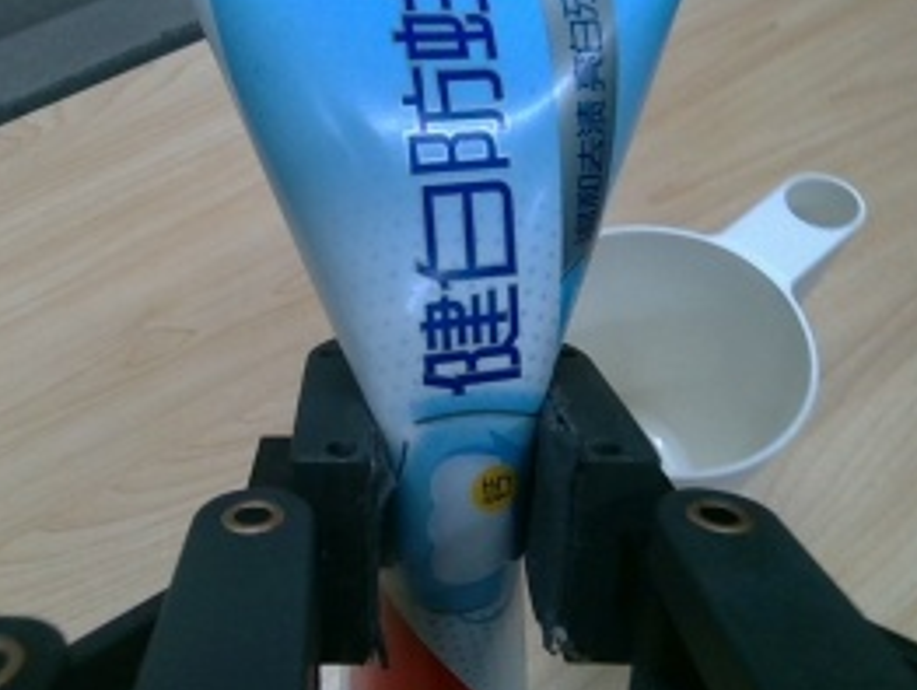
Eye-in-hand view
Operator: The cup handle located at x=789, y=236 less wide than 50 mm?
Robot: yes
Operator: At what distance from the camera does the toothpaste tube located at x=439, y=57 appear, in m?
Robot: 0.077 m
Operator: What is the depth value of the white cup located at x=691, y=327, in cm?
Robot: 22.8 cm
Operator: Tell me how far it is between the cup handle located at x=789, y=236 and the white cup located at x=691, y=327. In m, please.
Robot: 0.038 m
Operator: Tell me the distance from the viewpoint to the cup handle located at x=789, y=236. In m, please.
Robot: 0.204 m
